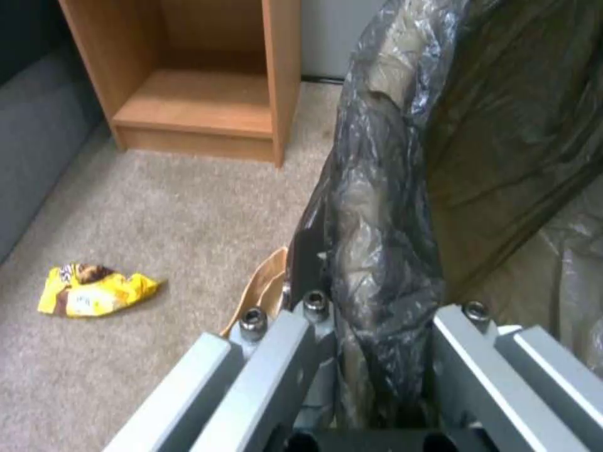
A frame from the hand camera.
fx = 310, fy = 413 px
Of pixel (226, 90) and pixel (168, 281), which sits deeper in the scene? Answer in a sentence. In terms of distance to the camera, between pixel (226, 90) and pixel (168, 281) the larger belongs to pixel (226, 90).
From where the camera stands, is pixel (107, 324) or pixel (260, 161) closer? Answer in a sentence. For pixel (107, 324) versus pixel (260, 161), closer to the camera is pixel (107, 324).
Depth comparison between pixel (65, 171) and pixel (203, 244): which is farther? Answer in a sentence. Of the two, pixel (65, 171) and pixel (203, 244), the farther is pixel (65, 171).
